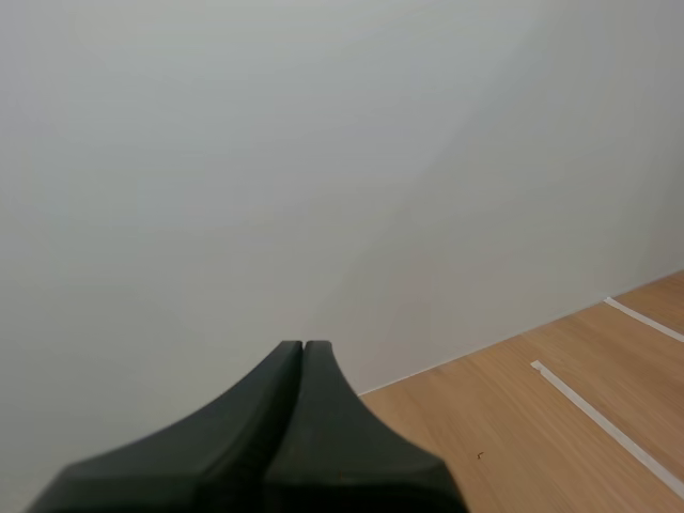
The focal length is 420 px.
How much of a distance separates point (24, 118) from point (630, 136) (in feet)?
2.073

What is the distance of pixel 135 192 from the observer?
38.4cm

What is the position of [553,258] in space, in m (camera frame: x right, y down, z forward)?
(0.267, 0.006, 0.542)

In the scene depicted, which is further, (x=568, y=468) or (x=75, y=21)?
(x=568, y=468)

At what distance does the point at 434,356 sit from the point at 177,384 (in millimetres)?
320

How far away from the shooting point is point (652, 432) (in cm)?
39.7

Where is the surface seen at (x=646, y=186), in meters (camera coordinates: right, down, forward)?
(0.387, -0.088, 0.536)

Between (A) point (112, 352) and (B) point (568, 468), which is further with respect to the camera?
(A) point (112, 352)

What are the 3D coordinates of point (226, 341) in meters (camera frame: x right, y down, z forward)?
(-0.139, 0.099, 0.468)

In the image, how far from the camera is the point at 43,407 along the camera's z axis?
44.3cm

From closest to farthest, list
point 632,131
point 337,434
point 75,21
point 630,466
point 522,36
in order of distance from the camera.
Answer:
point 337,434
point 75,21
point 630,466
point 522,36
point 632,131

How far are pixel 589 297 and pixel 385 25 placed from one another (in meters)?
0.459

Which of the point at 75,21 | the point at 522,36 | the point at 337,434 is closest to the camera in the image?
the point at 337,434

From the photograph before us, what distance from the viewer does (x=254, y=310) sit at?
1.519 feet

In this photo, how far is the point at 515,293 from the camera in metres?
0.548

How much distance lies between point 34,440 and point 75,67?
15.70 inches

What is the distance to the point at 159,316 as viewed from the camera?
0.437 m

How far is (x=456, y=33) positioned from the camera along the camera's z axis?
1.335 feet

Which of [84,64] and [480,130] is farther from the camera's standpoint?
[480,130]

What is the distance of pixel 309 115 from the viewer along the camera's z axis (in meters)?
0.400

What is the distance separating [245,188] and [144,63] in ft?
0.441

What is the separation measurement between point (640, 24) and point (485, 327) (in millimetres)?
391

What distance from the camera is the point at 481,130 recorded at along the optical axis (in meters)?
0.451
